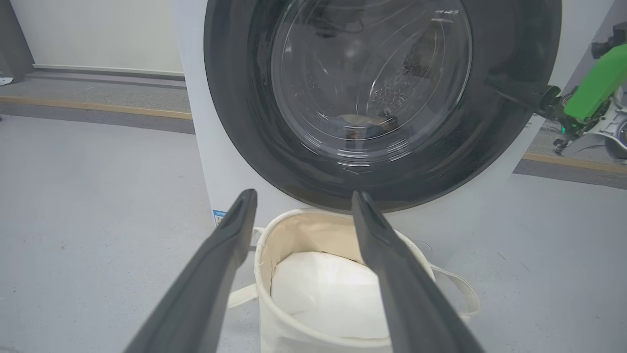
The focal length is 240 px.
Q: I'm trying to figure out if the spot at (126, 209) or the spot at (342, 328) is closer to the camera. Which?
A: the spot at (342, 328)
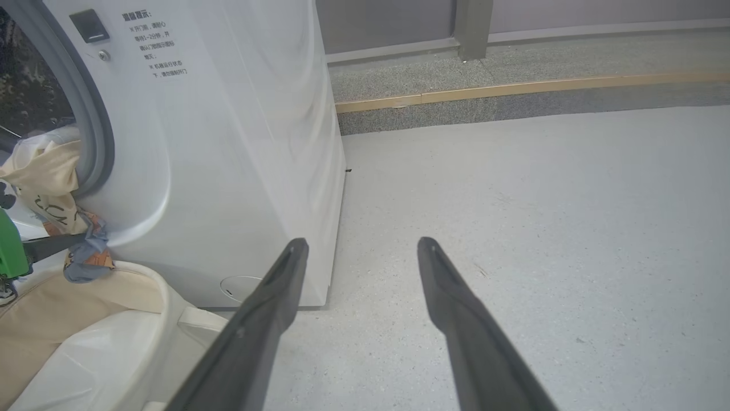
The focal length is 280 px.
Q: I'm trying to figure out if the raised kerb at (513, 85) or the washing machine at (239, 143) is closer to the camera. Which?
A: the washing machine
